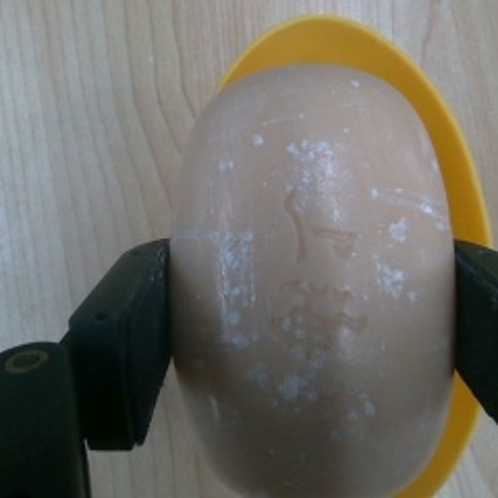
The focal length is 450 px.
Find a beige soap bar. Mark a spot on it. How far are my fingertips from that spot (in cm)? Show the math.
Where the fingertips would meet: pixel (306, 274), depth ≈ 11.2 cm
Beige soap bar: pixel (312, 268), depth ≈ 7.0 cm
Ahead = object depth − fingertip depth = 7.0 − 11.2 = -4.2 cm
Right of the fingertips ≈ -0.2 cm
Down from the fingertips ≈ -0.3 cm
Straight-line distance = √(ahead² + right² + down²) = √((-4.2)² + (-0.2)² + (-0.3)²) = 4.2 cm
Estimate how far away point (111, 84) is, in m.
0.169
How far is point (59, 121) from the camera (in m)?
0.169
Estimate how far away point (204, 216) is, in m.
0.074
